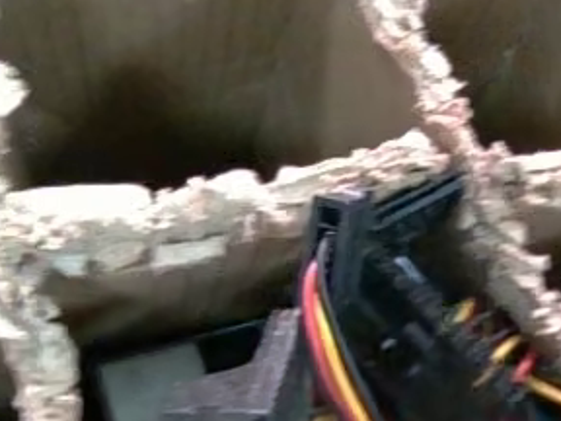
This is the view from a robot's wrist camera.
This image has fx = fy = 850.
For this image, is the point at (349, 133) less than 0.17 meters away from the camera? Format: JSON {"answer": false}
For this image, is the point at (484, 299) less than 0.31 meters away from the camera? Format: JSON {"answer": true}
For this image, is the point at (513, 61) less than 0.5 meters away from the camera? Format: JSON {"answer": true}
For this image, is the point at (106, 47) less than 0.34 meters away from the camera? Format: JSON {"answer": true}
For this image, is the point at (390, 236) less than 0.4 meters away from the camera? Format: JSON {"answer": true}
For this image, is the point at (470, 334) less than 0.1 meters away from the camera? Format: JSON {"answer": false}
